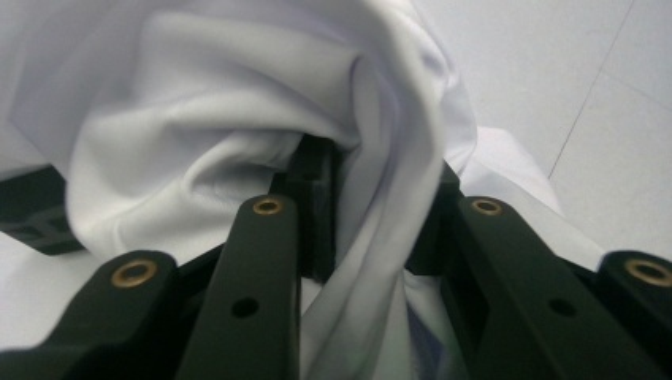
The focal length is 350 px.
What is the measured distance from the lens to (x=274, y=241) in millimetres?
70

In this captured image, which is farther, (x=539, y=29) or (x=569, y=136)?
(x=539, y=29)

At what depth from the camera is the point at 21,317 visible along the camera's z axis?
0.372 feet

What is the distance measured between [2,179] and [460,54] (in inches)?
7.05

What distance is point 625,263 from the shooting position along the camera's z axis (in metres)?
0.066

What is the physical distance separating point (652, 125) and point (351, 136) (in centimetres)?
16.5

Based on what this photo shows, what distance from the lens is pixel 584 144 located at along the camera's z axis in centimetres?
15.8

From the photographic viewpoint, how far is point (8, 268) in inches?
4.64

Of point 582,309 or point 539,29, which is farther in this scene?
point 539,29

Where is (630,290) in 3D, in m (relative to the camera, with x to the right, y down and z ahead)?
(0.051, 0.017, 0.059)

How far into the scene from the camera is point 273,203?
83 mm

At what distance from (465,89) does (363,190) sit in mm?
96

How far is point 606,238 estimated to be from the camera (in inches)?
5.66

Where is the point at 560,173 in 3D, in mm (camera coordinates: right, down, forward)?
(100, -8, 152)

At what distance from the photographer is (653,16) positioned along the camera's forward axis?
19.1 centimetres

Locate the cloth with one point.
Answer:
(238, 135)

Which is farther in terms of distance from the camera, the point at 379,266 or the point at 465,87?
the point at 465,87

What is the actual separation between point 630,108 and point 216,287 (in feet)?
0.678
